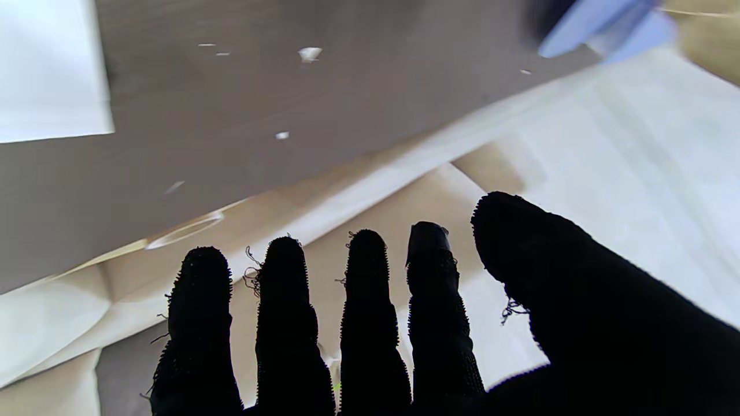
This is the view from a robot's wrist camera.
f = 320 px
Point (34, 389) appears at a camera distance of 51 cm.
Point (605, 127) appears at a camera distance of 62 cm.
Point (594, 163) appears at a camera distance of 60 cm.
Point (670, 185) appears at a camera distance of 58 cm.
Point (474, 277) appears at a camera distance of 56 cm.
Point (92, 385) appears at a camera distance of 52 cm.
